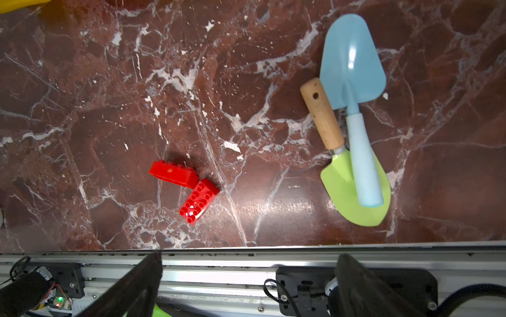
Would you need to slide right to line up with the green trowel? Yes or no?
yes
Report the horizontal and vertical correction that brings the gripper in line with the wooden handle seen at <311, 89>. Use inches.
right: 2.9 inches, up: 2.5 inches
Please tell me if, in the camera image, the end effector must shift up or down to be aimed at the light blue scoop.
up
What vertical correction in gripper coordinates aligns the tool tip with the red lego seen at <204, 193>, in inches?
down: 2.9 inches
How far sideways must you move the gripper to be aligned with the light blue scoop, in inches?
right: 5.0 inches
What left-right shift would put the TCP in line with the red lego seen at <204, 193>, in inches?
left: 2.3 inches
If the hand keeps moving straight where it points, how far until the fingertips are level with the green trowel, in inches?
5.2 inches
